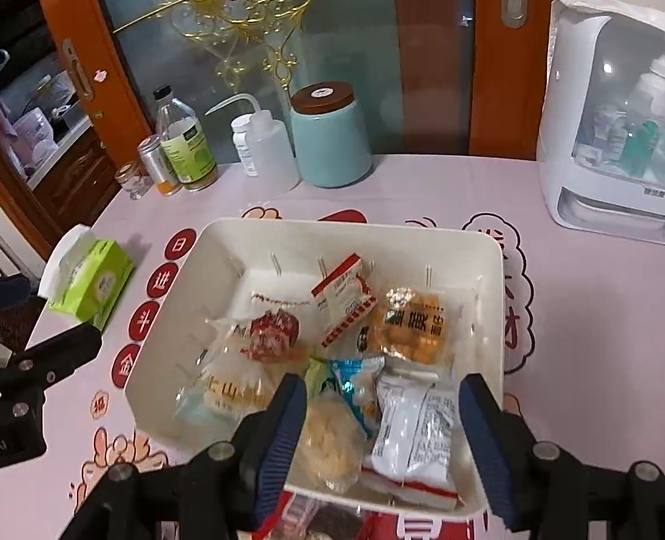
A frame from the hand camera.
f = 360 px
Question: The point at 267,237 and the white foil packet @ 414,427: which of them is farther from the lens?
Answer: That would be the point at 267,237.

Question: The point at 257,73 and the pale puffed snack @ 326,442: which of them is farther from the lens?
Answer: That would be the point at 257,73.

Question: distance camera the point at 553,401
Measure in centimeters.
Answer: 27.7 cm, roughly.

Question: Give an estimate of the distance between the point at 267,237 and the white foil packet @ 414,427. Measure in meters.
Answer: Estimated: 0.250 m.

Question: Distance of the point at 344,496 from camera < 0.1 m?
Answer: no

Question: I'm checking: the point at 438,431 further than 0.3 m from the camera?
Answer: no

